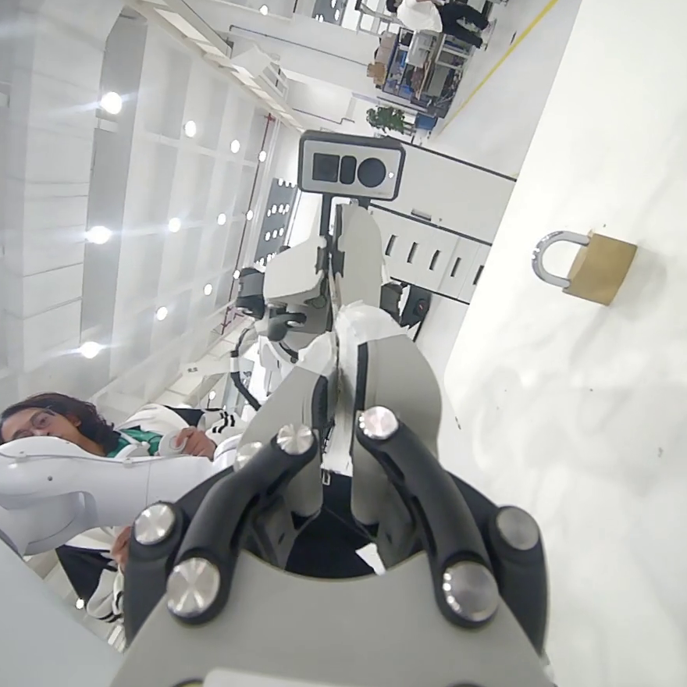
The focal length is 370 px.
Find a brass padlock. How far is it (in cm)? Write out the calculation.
Pixel: (599, 267)
Opposite edges: (571, 295), (591, 232)
Size in the image = sqrt((591 - 571)**2 + (295 - 232)**2) = 66 px
True size ~ 4.6 cm
Distance = focal length * true size / size in the image = 370 * 4.6 / 66 = 25.8 cm
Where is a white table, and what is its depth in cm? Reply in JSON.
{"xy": [675, 448], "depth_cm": 18.5}
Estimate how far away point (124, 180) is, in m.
3.913
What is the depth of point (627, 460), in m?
0.214
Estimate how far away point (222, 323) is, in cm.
663.5
